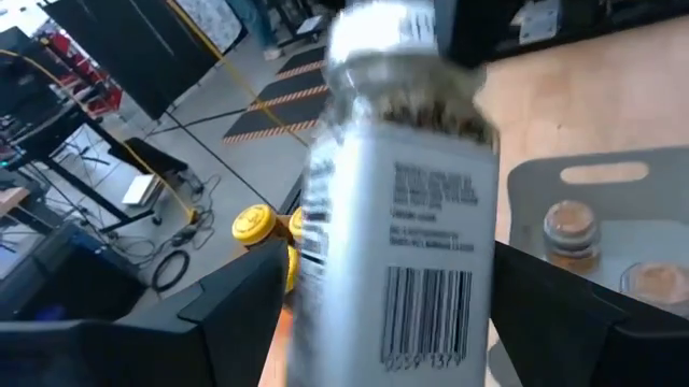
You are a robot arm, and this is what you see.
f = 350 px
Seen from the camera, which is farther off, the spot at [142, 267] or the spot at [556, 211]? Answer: The spot at [142, 267]
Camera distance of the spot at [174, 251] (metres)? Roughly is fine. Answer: About 2.3 m
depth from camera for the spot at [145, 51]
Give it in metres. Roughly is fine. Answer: About 4.7 m
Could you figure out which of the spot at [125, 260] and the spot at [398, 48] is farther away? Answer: The spot at [125, 260]
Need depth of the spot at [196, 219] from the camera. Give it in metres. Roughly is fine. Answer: About 2.5 m
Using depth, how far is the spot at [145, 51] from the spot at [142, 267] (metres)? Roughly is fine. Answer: About 3.6 m
